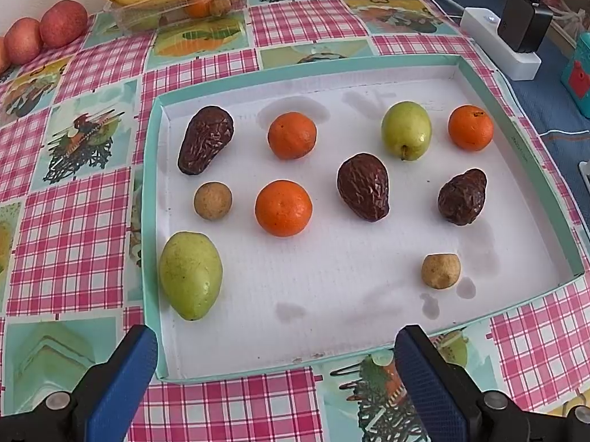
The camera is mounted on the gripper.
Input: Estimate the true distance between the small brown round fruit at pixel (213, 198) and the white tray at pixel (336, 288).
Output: 10.0 centimeters.
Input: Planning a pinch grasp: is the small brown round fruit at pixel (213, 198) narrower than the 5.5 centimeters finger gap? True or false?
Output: True.
